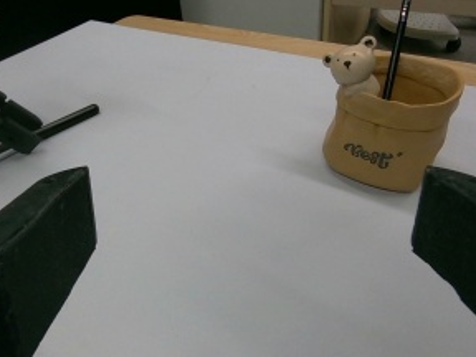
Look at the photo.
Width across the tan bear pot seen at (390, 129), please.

About 7.5 cm, judging by the image.

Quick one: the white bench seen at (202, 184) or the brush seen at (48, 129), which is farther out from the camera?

The brush is the farther one.

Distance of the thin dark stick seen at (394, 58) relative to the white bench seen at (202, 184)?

approx 17.3 cm

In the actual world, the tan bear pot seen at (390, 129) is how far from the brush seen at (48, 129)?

Close to 32.7 cm.

